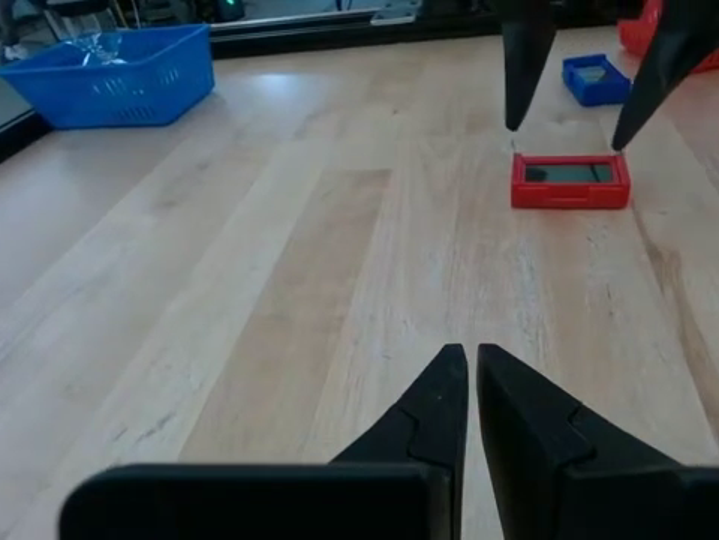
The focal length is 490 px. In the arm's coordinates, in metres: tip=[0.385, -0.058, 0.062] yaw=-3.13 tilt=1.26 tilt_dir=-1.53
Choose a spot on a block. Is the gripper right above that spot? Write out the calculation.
Block: at (569, 179)
Spot straight below the gripper: (473, 507)
Offset right in the picture ≈ 0.067 m
Offset up in the picture ≈ 0.168 m
Picture right, in the arm's axes = (cos(yaw), sin(yaw)) = (cos(-3.13), sin(-3.13)) = (-1.000, -0.012)
Picture up, in the arm's axes = (-sin(yaw), cos(yaw)) = (0.012, -1.000)
Move = offset right × picture right + offset up × picture up = 0.067 × (-1.000, -0.012) + 0.168 × (0.012, -1.000) = (-0.065, -0.169) m
Target = tip + move = (0.385, -0.058) + (-0.065, -0.169) = (0.320, -0.227) m
Distance to move = √((-0.065)² + (-0.169)²) = 0.181 m
Lined up (within 0.02 m)? 0.181 ≥ 0.02, so no
